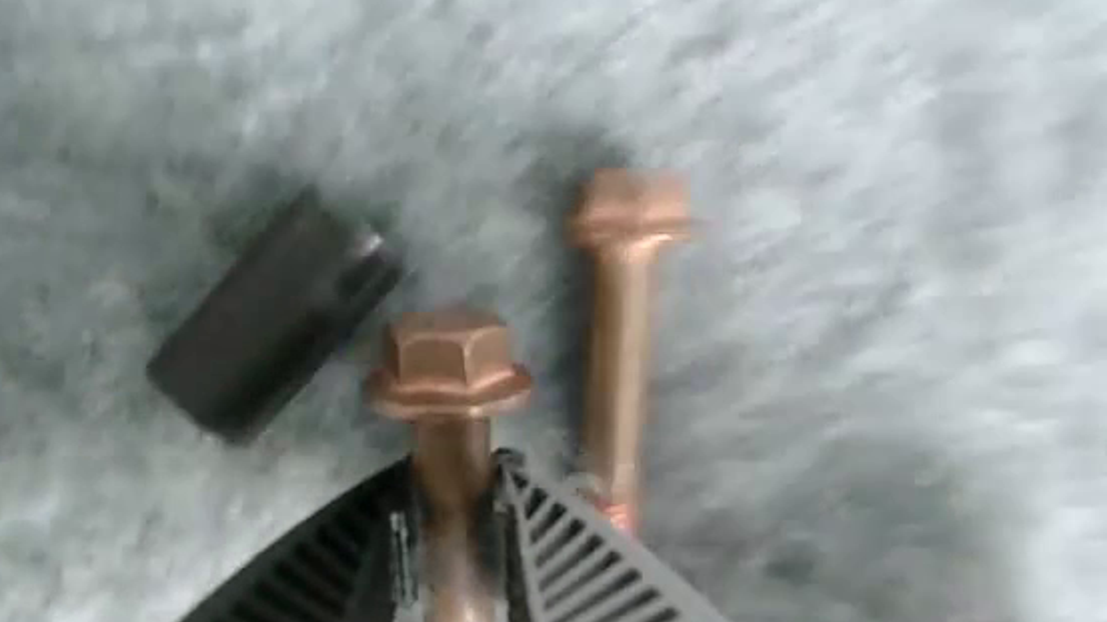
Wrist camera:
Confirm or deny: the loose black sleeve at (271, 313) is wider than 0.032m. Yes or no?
No.

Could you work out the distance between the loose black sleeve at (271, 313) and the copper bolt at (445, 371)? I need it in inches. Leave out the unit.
1

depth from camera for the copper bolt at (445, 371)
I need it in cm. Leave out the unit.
11

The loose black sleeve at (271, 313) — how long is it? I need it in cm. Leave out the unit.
3

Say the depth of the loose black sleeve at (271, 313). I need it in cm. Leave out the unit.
12

